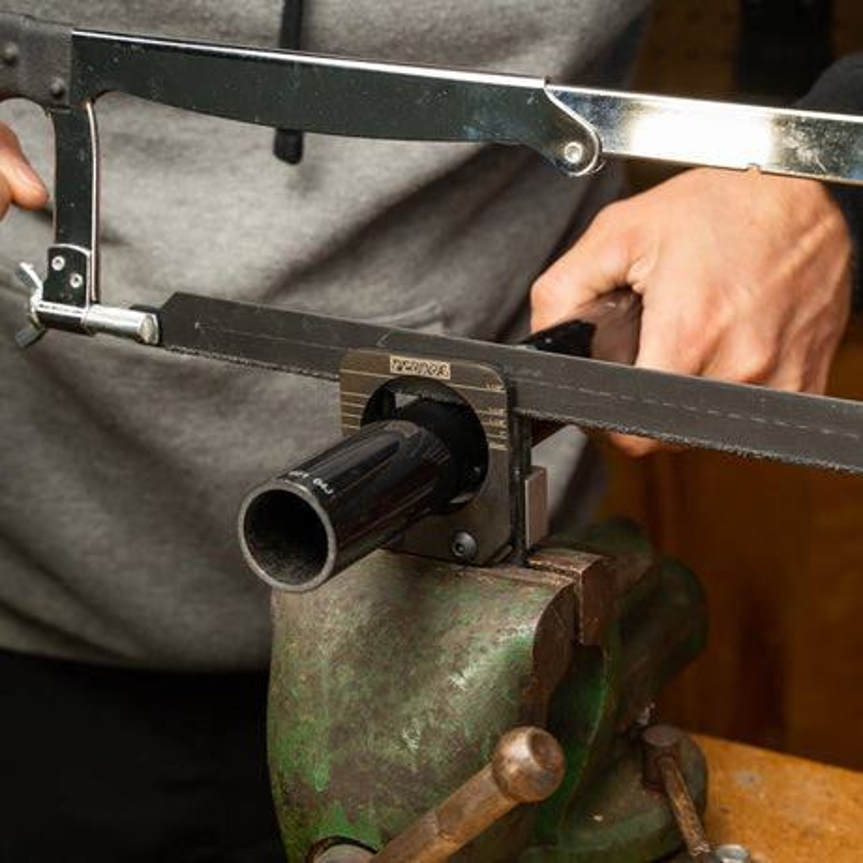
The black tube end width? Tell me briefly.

About 2.8 cm across.

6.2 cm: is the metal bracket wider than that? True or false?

false

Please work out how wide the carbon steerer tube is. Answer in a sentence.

I'd estimate 2.7 cm.

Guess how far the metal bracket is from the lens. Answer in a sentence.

That's 52.3 cm.

